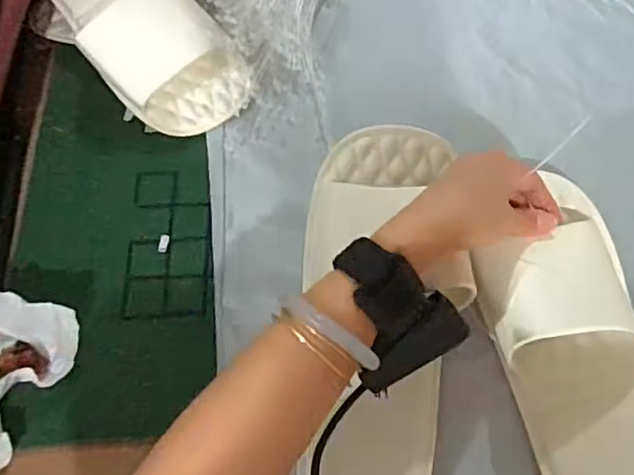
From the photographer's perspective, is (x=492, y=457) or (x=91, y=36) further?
(x=91, y=36)

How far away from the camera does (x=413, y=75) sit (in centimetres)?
50.1

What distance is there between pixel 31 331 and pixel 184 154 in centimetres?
16.2

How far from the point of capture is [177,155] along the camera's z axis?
500mm

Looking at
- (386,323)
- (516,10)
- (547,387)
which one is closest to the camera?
(386,323)

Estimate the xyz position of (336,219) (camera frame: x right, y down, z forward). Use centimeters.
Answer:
(1.6, -1.5, 44.2)

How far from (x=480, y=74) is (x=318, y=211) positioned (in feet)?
0.628

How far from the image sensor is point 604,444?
39.1 centimetres

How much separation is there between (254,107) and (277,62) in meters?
0.042

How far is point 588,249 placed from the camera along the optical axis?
39.9cm

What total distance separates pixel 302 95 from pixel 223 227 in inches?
5.00

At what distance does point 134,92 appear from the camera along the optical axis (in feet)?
1.608

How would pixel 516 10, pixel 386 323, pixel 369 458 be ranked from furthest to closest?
pixel 516 10
pixel 369 458
pixel 386 323

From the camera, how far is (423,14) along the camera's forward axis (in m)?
0.522

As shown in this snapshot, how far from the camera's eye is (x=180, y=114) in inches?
19.63

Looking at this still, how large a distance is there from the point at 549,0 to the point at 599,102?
0.112m

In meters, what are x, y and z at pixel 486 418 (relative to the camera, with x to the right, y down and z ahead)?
(0.118, 0.123, 0.412)

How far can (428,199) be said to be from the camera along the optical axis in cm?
34.0

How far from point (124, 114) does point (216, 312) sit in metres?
0.189

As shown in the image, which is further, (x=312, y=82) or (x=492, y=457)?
(x=312, y=82)

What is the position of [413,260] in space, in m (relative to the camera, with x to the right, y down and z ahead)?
(0.056, 0.012, 0.336)

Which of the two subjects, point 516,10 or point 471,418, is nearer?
point 471,418

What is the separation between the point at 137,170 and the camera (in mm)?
497
